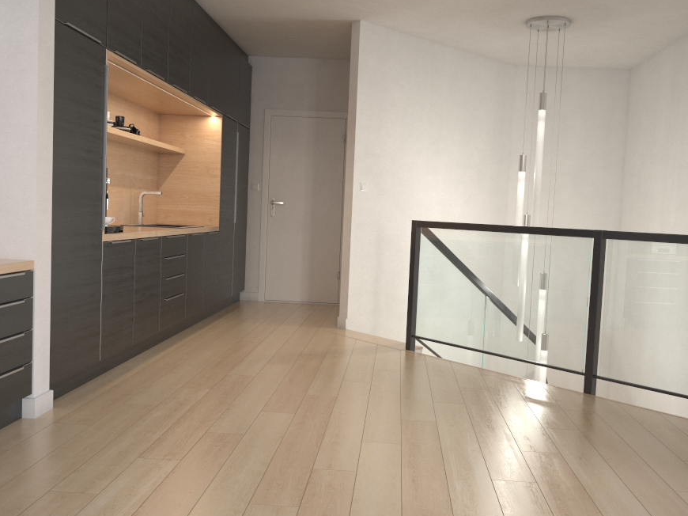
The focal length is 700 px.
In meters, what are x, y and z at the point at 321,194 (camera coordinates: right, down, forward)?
(-0.25, -0.71, 7.79)

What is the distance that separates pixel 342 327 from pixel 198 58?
2.58m

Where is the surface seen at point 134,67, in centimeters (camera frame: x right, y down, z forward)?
(-131, -119, 442)

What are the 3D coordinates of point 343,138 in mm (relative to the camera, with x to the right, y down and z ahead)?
(-3, -1320, 7736)

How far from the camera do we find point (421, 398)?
3990mm

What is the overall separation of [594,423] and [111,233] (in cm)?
292

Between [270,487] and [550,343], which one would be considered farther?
[550,343]

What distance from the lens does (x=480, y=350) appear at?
4.88 m

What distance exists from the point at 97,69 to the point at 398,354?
9.20 ft

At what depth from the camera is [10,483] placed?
259cm

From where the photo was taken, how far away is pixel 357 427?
11.2ft

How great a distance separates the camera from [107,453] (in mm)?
2926

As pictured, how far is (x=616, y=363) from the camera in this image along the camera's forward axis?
4.12 meters

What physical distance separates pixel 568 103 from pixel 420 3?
2.74 meters

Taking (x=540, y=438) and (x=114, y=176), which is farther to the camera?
(x=114, y=176)

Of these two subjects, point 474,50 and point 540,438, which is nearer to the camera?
point 540,438

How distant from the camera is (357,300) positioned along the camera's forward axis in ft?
20.7

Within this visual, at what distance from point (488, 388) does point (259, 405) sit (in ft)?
4.76

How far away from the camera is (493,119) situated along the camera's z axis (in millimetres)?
7368

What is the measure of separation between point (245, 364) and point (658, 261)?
8.68 ft

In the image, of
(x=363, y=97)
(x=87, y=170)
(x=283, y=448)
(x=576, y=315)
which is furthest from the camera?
(x=363, y=97)

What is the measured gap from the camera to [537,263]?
14.9 feet

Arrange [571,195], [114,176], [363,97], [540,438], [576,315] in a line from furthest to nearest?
[571,195], [363,97], [114,176], [576,315], [540,438]
